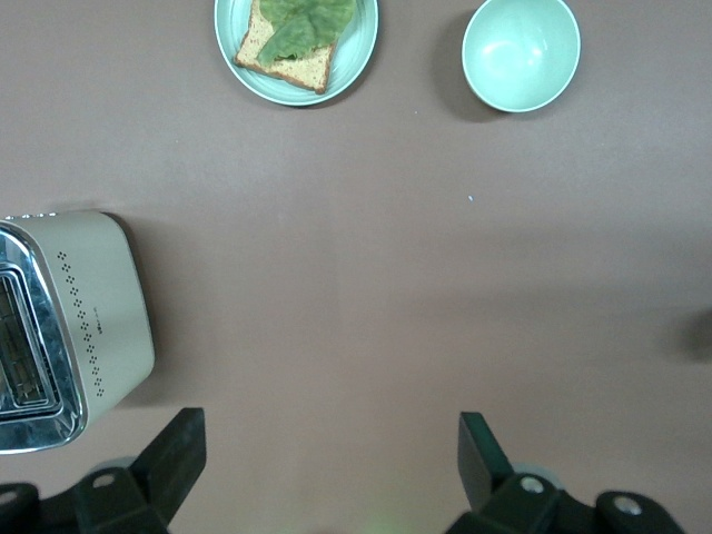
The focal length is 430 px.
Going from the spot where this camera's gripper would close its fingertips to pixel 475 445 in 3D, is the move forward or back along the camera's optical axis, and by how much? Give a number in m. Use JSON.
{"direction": "back", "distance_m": 0.038}

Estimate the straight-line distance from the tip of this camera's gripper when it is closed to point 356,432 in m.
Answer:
0.510

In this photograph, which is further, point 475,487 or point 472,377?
point 472,377

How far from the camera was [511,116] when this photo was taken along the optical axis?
0.557 meters

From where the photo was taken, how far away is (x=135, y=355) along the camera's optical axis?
21.93 inches

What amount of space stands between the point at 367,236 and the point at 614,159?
342 mm

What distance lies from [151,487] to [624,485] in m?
0.760

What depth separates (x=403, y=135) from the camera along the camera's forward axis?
0.562 meters

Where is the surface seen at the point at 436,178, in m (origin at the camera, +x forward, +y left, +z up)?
(0.572, -0.102, 0.124)

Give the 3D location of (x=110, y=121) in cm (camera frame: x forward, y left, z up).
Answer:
(56.2, 32.7, 19.7)

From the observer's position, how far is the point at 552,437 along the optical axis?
641 mm

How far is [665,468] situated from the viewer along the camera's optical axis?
648 millimetres

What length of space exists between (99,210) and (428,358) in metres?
0.501

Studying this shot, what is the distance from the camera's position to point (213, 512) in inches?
26.48

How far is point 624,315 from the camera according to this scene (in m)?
0.605

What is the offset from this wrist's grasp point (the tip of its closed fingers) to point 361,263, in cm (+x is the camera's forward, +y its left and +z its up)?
(43.0, -1.2, 7.4)

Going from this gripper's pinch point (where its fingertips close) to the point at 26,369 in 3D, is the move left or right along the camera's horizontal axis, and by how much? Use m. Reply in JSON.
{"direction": "left", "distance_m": 0.345}

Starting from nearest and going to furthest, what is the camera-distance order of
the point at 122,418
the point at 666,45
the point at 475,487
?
1. the point at 475,487
2. the point at 666,45
3. the point at 122,418

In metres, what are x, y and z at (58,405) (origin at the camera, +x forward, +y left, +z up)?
(0.456, 0.321, -0.143)

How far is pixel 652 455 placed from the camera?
0.645 metres

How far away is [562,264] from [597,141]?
16.6 cm

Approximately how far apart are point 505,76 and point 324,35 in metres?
0.229

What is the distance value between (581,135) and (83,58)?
2.133 ft

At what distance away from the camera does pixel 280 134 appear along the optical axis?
1.847ft

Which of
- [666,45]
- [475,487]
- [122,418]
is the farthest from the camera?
[122,418]

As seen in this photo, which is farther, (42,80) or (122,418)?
(122,418)
